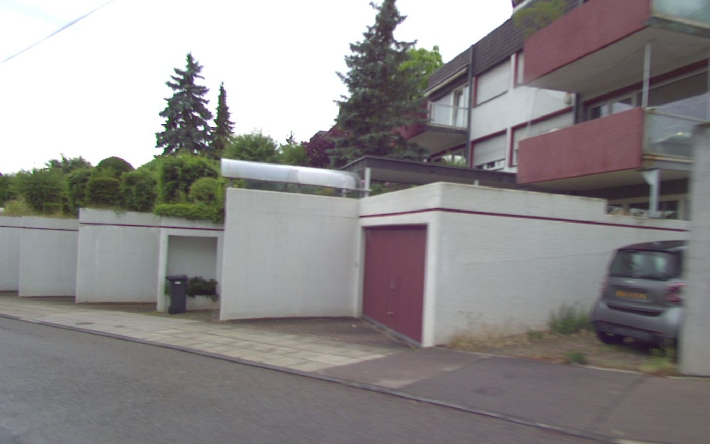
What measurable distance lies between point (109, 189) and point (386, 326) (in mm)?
10919

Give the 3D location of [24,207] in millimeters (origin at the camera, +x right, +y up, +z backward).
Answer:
(-13041, 513, -22087)

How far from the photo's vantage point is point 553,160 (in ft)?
40.2

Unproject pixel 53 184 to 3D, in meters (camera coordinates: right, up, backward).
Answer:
(-12.53, 1.50, -23.16)

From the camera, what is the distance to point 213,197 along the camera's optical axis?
14.5 meters

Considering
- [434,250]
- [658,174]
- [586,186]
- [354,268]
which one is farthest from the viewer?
[586,186]

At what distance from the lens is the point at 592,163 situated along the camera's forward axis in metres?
10.9

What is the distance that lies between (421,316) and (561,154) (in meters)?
5.62

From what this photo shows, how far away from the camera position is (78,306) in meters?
14.3

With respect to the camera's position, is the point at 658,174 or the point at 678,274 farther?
the point at 658,174

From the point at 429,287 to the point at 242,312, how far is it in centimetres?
502

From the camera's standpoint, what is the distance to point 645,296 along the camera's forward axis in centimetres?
654

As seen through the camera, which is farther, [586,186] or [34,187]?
[34,187]

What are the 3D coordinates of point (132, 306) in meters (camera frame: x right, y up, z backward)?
(-6.13, -2.31, -15.03)

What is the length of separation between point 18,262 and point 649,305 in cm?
2217

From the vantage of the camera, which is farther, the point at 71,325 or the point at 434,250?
the point at 71,325

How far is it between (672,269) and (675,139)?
4.78 m

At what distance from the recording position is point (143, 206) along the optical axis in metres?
17.1

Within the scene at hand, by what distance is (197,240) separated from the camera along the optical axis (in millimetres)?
14422

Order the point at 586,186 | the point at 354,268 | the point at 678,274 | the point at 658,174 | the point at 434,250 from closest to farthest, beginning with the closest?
the point at 678,274, the point at 434,250, the point at 658,174, the point at 354,268, the point at 586,186

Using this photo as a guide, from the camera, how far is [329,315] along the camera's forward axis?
12.1 metres

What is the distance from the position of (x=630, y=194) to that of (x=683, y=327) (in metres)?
7.21

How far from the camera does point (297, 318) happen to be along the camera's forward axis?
1166 cm
